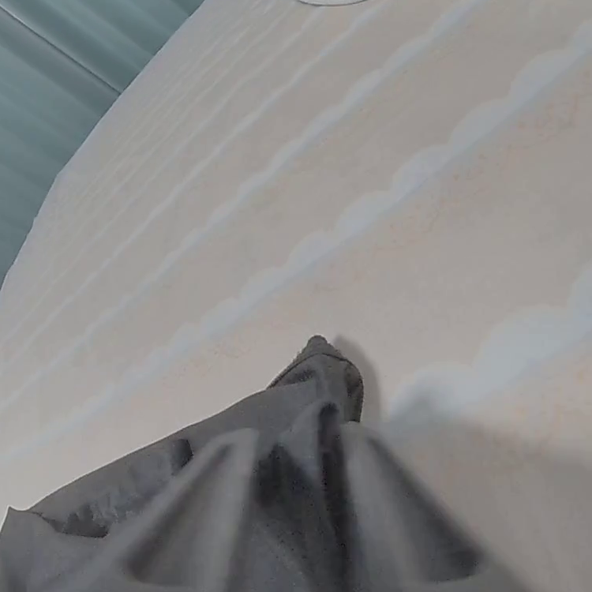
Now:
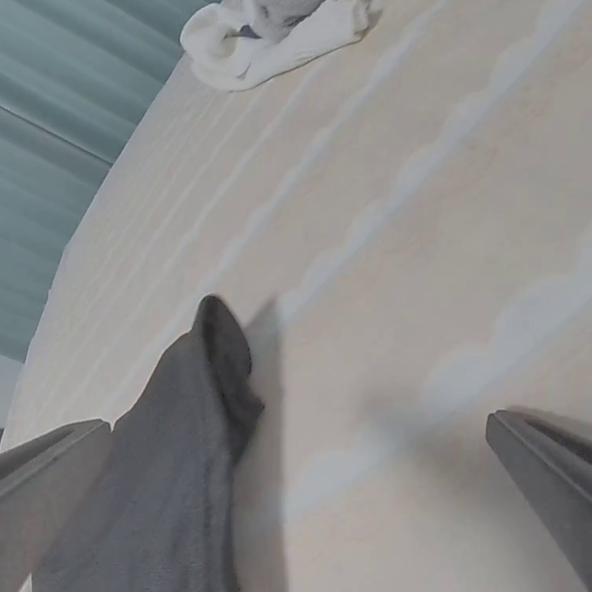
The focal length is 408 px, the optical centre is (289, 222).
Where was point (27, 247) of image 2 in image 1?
[18, 170]
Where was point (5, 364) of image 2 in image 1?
out of view
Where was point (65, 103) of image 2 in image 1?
[82, 22]
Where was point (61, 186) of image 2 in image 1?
[62, 109]
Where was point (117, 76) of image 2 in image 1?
[142, 2]
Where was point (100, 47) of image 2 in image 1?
out of view
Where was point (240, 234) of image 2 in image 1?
[377, 187]
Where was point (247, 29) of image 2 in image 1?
out of view
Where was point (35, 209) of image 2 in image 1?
[32, 131]
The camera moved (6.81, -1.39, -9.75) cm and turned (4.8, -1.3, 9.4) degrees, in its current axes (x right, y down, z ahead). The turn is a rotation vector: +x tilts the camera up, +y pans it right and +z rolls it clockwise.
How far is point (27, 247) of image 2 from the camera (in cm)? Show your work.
Same point in image 1: (18, 170)
Lens distortion: too large to triangulate
Depth ≈ 182.9 cm
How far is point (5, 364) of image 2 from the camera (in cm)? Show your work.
Same point in image 1: out of view, so can't triangulate
Depth ≈ 221.4 cm
